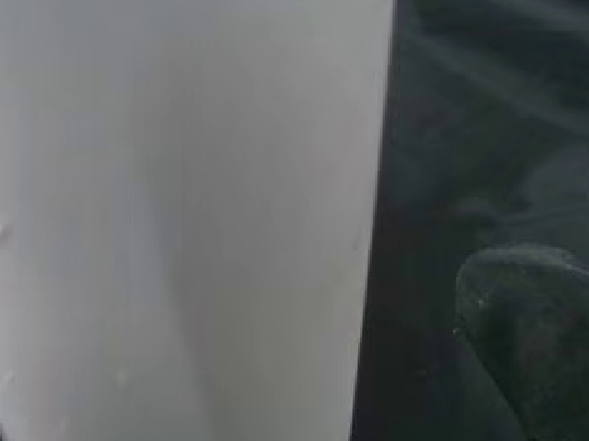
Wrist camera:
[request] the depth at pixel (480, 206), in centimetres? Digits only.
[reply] 31.6
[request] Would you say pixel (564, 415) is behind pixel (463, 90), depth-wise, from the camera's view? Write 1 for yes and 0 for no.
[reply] 0
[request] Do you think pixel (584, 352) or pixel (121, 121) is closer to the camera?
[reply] pixel (121, 121)
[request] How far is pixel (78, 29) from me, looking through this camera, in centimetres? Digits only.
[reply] 4.6
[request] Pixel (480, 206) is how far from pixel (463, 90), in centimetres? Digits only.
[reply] 9.5
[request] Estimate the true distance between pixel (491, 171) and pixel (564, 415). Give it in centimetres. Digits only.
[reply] 27.2
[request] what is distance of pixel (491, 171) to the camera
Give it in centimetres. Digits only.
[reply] 33.5
